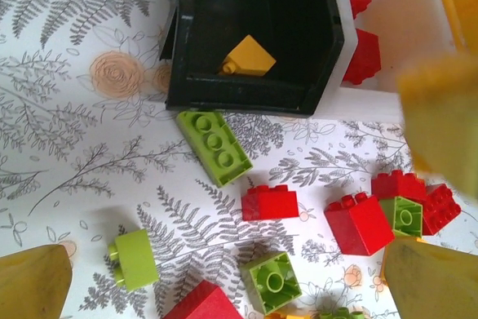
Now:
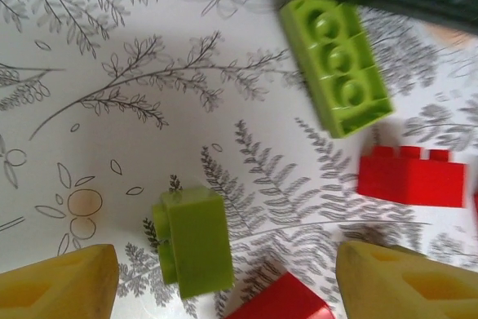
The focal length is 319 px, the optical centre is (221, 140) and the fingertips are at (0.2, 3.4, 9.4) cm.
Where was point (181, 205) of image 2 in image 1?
[122, 236]
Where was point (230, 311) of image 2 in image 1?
[167, 311]
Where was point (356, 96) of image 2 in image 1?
[228, 161]
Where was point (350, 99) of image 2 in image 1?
[224, 163]
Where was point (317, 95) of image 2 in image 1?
[204, 163]
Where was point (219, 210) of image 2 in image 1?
[145, 238]
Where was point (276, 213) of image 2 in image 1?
[190, 241]
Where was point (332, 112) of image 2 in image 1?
[214, 172]
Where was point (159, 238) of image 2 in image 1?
[113, 264]
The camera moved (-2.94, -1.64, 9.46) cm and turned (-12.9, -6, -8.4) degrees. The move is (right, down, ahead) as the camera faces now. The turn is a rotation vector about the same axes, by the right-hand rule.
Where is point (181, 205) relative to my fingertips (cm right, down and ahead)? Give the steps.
In image 1: (122, 236)
Lens distortion: small
With the camera's turn undone = (122, 236) rotated by (12.9, 6, 8.4) degrees = (153, 148)
Parallax in y = 148 - 205 = -57 px
Pixels from centre = 148 - 140 = 8 px
Depth = (focal length * move down - pixels from centre * move ahead) / parallax = (319 * (-1.64) - 8 * 9.46) / (-57) = (-523.16 - 75.68) / (-57) = -598.84 / (-57) = 10.5 cm
Right of the camera = (x - centre x) * depth / focal length = (181 - 221) * 10.5 / 319 = -1.3 cm
Down from the camera = (y - centre y) * depth / focal length = (205 - 140) * 10.5 / 319 = 2.1 cm
Offset = (right, down, depth) - fingertips = (-1.3, 2.1, 10.5) - (0.2, 3.4, 9.4) = (-1.5, -1.3, 1.1) cm
Between the fingers? no
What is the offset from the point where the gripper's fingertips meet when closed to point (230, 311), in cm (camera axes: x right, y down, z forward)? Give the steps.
In image 1: (167, 311)
Lens distortion: small
With the camera's turn undone = (167, 311) rotated by (12.9, 6, 8.4) degrees = (187, 220)
Parallax in y = 220 - 311 = -91 px
Pixels from centre = 220 - 140 = 80 px
Depth = (focal length * move down - pixels from centre * move ahead) / parallax = (319 * (-1.64) - 80 * 9.46) / (-91) = (-523.16 - 756.8) / (-91) = -1279.96 / (-91) = 14.1 cm
Right of the camera = (x - centre x) * depth / focal length = (230 - 221) * 14.1 / 319 = 0.4 cm
Down from the camera = (y - centre y) * depth / focal length = (311 - 140) * 14.1 / 319 = 7.6 cm
Offset = (right, down, depth) - fingertips = (0.4, 7.6, 14.1) - (0.2, 3.4, 9.4) = (0.2, 4.2, 4.7) cm
Between the fingers? no
